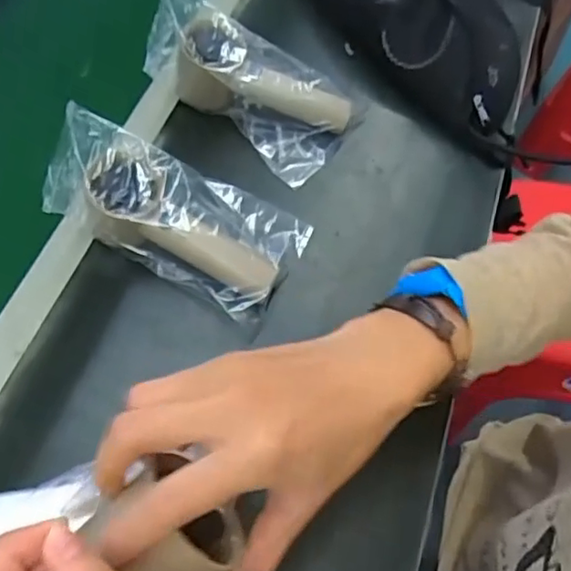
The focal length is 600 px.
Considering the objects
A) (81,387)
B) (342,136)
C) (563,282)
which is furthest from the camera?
(342,136)

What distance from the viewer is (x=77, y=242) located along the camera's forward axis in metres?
0.463

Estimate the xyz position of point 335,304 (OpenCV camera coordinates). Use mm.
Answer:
(40, 15, 484)

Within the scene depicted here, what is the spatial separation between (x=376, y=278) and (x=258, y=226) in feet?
0.353

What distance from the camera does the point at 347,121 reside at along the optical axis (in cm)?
54.5

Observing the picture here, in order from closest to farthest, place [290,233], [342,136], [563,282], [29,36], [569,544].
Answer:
1. [569,544]
2. [563,282]
3. [290,233]
4. [342,136]
5. [29,36]

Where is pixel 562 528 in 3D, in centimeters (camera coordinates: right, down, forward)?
(14.4, 12.7, 31.4)

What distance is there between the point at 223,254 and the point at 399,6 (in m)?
0.313

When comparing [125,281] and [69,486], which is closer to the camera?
[69,486]

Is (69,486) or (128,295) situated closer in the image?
(69,486)

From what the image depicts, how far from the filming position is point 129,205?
0.436 metres

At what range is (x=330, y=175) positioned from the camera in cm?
53.3

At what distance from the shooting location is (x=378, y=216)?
20.79 inches

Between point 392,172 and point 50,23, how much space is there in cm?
58.3

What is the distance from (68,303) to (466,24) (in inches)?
17.36

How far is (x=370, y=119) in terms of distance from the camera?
1.878ft

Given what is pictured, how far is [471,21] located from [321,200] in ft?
0.778

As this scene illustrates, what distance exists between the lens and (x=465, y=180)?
561mm

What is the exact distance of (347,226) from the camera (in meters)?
0.513

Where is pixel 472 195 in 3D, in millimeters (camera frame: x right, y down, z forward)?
(173, -83, 560)

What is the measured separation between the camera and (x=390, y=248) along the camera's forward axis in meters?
0.522

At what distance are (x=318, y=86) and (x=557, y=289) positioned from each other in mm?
292

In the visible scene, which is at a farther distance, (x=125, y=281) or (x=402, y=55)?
(x=402, y=55)
